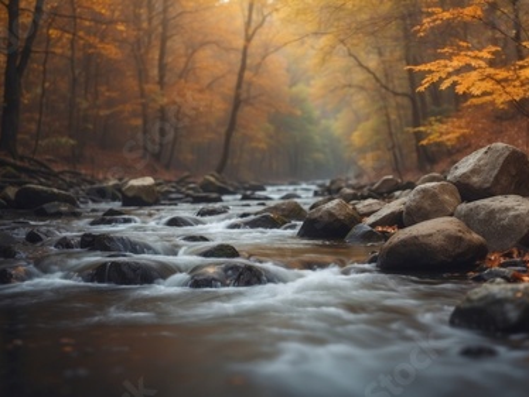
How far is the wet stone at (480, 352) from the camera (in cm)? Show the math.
Opposite edges: (459, 352), (496, 351)
Actual span: about 29.5 cm
Apparent span = sqrt((496 - 459)^2 + (352 - 351)^2) = 37 px
Focal length: about 470 px
Distance from the camera = focal length * actual span / apparent span = 470 * 29.5 / 37 = 374.7 cm
